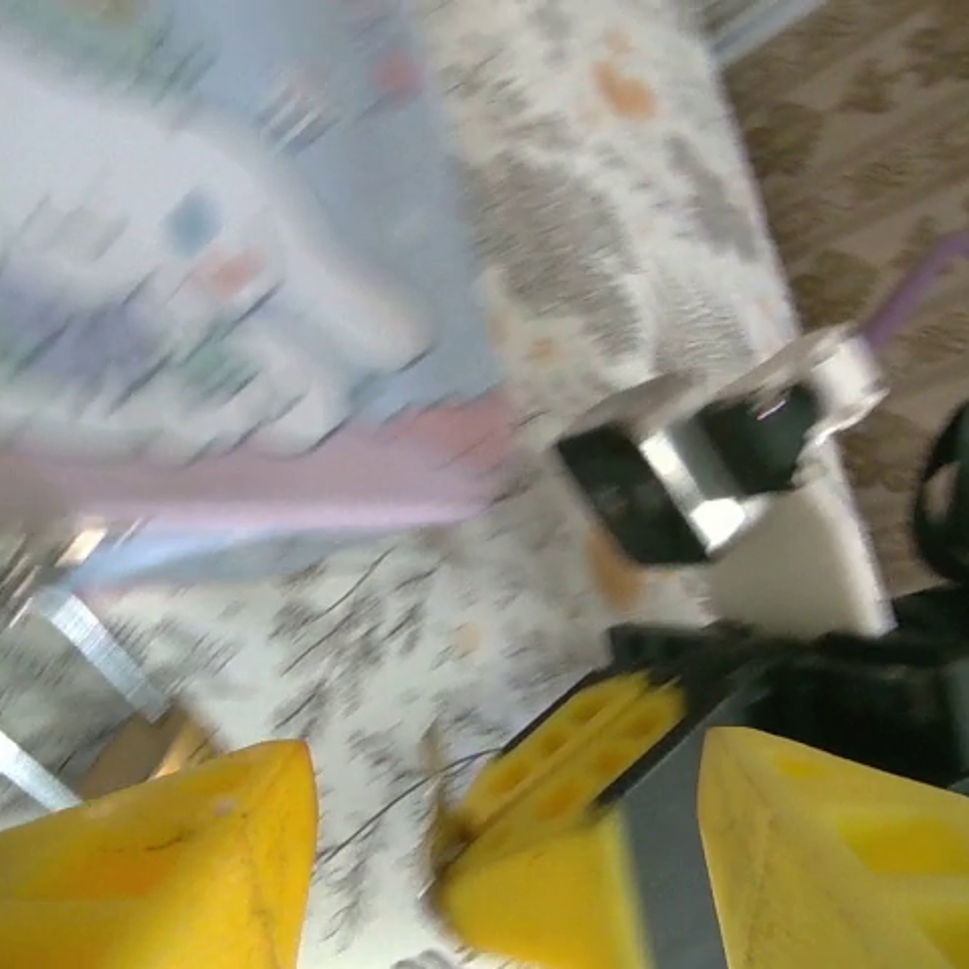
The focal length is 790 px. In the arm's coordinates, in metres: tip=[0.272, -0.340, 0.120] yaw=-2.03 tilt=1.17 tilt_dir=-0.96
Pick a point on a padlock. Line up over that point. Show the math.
Padlock: at (124, 749)
Spot straight below the gripper: (353, 794)
Offset right in the image ≈ -0.005 m
Offset up in the image ≈ 0.013 m
Image right, in the arm's axes = (cos(yaw), sin(yaw)) = (cos(-2.03), sin(-2.03)) = (-0.443, -0.896)
Image up, in the arm's axes = (-sin(yaw), cos(yaw)) = (0.896, -0.443)
Move = offset right × image right + offset up × image up = -0.005 × (-0.443, -0.896) + 0.013 × (0.896, -0.443) = (0.014, -0.001) m
New position = tip + move = (0.272, -0.340) + (0.014, -0.001) = (0.286, -0.341) m
Length of the move = √(0.014² + (-0.001)²) = 0.014 m
Lined up before moving (within 0.02 m)? 0.014 < 0.02, so yes
